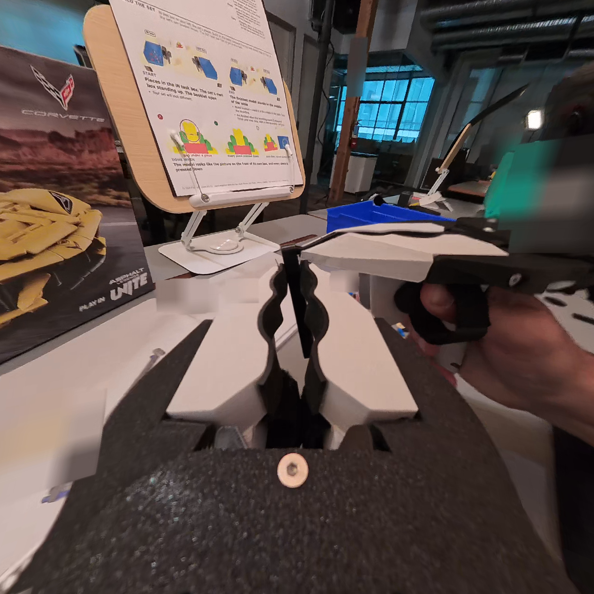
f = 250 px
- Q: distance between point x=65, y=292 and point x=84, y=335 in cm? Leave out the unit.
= 5.3
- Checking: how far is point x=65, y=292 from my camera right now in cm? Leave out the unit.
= 28.5
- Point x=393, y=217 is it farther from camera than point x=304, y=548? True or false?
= True
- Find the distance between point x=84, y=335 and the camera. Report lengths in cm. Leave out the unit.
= 28.9
